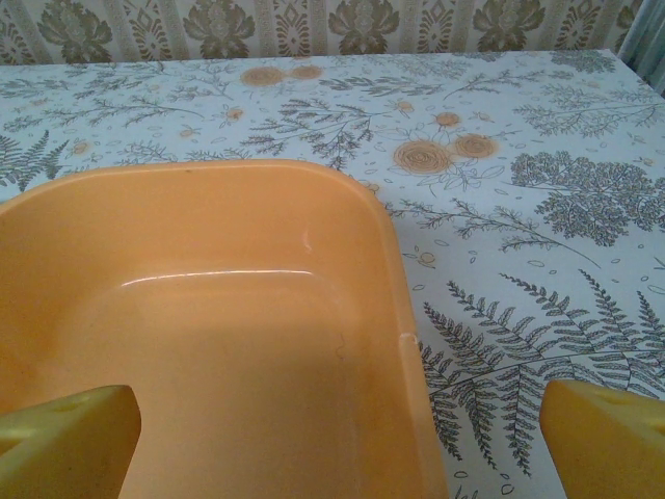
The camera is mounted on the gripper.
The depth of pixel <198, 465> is 15 centimetres.
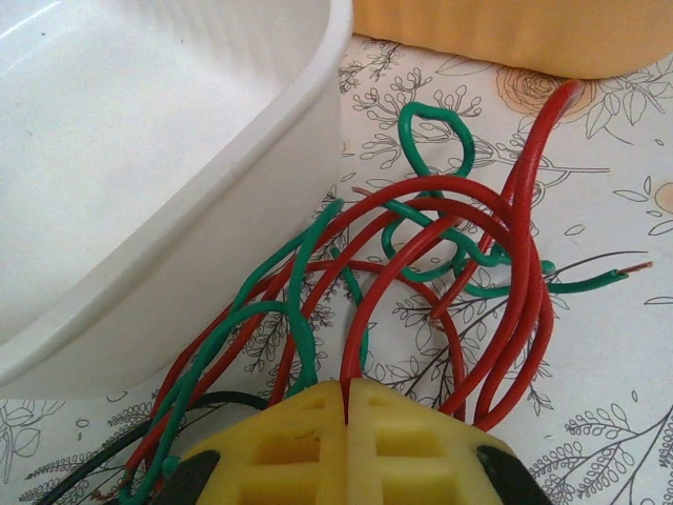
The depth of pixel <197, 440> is 13 centimetres.
